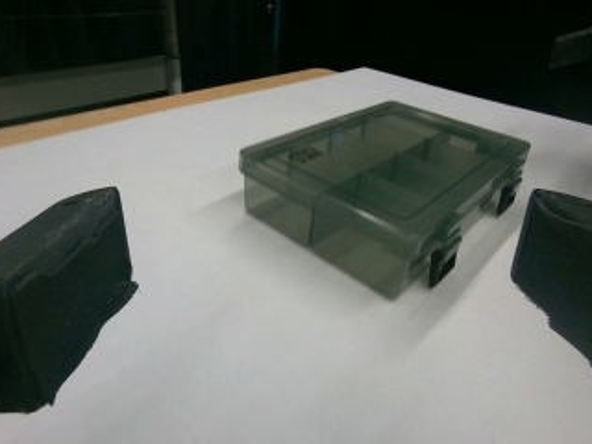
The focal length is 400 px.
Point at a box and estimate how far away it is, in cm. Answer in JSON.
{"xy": [380, 185], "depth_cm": 25.1}
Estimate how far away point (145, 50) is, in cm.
163.2
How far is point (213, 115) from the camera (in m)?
0.45
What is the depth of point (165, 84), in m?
1.67
